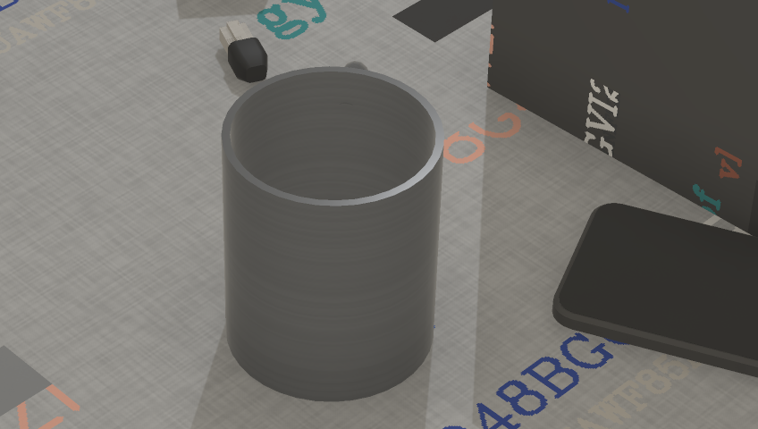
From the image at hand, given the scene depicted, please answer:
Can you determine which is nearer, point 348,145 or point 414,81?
point 348,145

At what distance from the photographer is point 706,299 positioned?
899mm

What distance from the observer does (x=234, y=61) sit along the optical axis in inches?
39.44

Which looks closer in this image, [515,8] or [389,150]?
[389,150]

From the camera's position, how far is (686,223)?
0.93 meters

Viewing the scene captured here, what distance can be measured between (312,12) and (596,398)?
0.850ft

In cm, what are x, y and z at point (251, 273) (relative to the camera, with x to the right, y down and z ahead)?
(-4.5, 2.1, 83.9)

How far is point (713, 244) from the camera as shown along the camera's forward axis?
92.3cm

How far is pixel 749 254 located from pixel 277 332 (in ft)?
0.64

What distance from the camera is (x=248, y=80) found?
39.43 inches

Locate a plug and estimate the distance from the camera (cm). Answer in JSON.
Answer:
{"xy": [244, 52], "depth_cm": 100.1}

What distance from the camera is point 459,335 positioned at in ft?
2.93

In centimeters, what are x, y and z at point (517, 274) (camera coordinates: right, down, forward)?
(5.4, 2.3, 91.9)

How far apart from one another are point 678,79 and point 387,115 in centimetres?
12.9

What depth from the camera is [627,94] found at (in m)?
0.95

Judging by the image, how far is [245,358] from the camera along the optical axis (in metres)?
0.87

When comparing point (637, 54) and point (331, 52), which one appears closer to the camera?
point (637, 54)

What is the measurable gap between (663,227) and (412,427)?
0.469 feet
